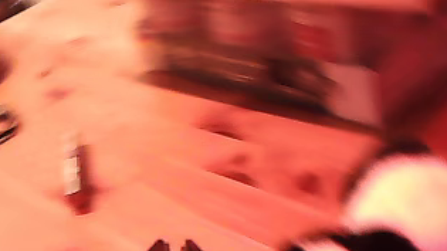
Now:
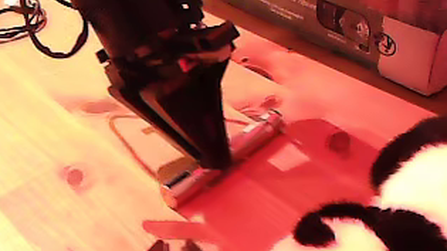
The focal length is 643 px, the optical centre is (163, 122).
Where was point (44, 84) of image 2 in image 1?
[28, 182]
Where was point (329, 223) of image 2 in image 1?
[306, 250]
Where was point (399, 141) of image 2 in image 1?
[359, 169]
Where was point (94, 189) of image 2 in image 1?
out of view
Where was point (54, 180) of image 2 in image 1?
out of view
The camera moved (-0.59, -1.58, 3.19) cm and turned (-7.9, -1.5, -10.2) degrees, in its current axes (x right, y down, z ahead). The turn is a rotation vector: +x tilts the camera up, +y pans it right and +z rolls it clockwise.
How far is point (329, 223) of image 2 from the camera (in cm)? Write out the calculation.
Same point in image 1: (306, 250)
Lens distortion: small
With the camera's turn undone = (306, 250) rotated by (7.9, 1.5, 10.2) degrees = (304, 185)
Disparity in y = 185 − 223 = -38 px
Pixels from centre = 185 − 122 = 63 px
Depth = (focal length × move down − pixels from centre × move ahead) ÷ disparity = (643 × (-1.58) − 63 × 3.19) ÷ (-38) = (-1015.94 − 200.97) ÷ (-38) = -1216.91 ÷ (-38) = 32.0 cm
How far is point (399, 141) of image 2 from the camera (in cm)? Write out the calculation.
Same point in image 1: (359, 169)
Lens distortion: small
With the camera's turn undone = (359, 169) rotated by (7.9, 1.5, 10.2) degrees = (373, 116)
Disparity in x = 373 − 399 = -26 px
Pixels from centre = 373 − 163 = 210 px
Depth = (focal length × move right − pixels from centre × move ahead) ÷ disparity = (643 × (-0.59) − 210 × 3.19) ÷ (-26) = (-379.37 − 669.9) ÷ (-26) = -1049.27 ÷ (-26) = 40.4 cm
